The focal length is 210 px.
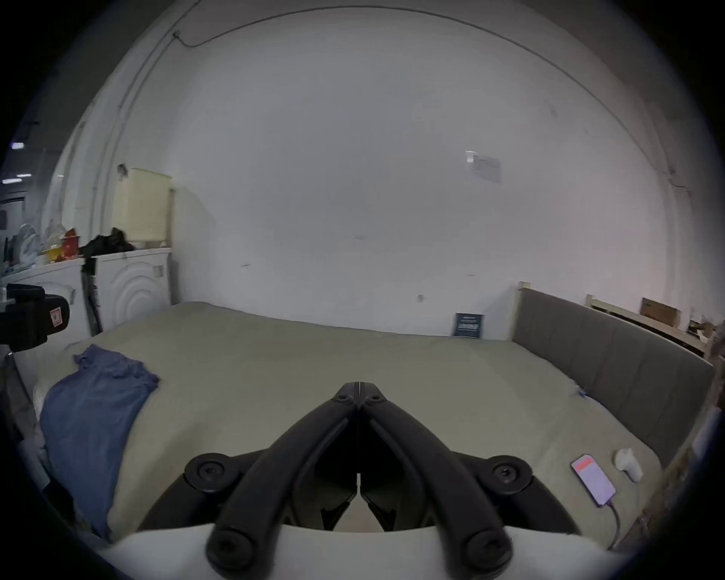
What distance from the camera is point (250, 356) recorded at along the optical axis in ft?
2.160

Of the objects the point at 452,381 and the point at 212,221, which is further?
the point at 212,221

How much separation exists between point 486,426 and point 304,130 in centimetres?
149.2

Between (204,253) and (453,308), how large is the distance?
59.94 inches

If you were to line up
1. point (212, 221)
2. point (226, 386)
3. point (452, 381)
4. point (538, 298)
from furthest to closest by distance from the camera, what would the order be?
point (212, 221)
point (538, 298)
point (452, 381)
point (226, 386)

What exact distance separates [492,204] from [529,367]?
33.98 inches

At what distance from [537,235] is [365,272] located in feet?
3.580

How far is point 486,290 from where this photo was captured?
1.076 meters

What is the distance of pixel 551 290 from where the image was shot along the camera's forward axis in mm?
1052

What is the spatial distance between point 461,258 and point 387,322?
0.523m

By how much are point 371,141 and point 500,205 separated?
0.800 meters

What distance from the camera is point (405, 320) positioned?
1.121 metres

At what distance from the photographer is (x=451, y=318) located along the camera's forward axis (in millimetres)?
1111

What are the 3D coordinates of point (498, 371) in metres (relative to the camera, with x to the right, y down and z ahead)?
(0.523, 0.311, 0.681)

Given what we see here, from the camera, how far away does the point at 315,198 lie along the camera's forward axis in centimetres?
103.0

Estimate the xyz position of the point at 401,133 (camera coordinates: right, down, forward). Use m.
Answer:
(0.211, -0.846, 0.948)

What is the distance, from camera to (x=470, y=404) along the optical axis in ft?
1.664

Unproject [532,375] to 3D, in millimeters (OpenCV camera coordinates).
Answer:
(655, 328, 611)

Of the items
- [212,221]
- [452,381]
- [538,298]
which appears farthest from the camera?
[212,221]

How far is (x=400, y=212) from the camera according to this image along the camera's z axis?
1.029 metres

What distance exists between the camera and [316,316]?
1134 millimetres

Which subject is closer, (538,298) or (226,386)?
(226,386)

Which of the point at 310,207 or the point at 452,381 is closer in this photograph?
the point at 452,381
